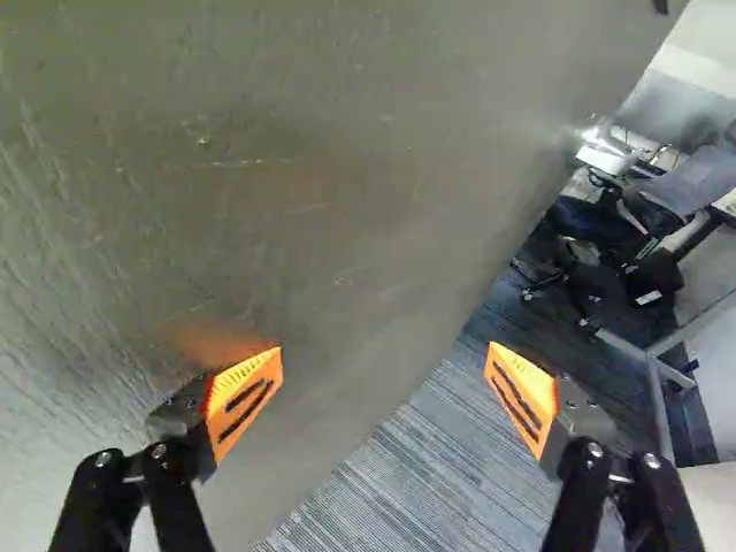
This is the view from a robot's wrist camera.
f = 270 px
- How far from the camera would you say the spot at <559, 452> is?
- 4.3 inches
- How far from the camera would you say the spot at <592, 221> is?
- 58.3 inches
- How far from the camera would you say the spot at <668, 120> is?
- 68.8 inches
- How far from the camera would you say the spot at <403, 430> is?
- 39.6 inches
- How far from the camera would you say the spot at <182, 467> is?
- 3.8 inches
